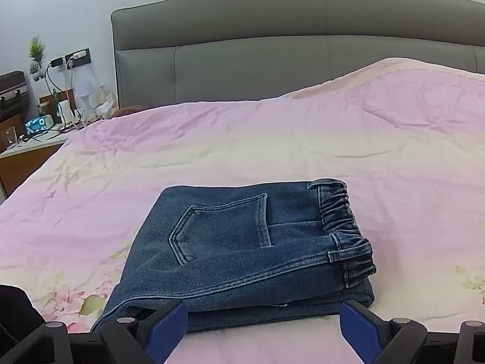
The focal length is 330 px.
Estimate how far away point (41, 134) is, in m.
1.529
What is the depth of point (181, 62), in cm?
132.3
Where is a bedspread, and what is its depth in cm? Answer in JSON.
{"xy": [462, 170], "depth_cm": 66.7}
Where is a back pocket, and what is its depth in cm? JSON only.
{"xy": [235, 226], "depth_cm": 51.4}
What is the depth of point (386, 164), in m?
0.714
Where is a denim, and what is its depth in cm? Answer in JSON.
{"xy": [262, 252], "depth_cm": 43.2}
